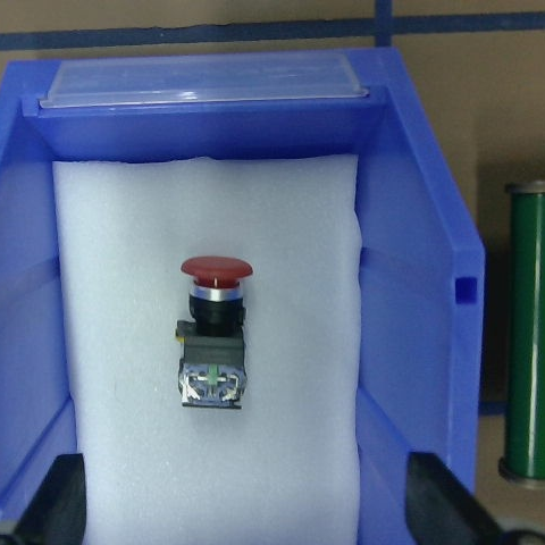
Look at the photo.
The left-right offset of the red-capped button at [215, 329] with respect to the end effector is 1.0 centimeters to the left.
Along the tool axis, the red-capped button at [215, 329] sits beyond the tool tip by 12.0 centimeters.
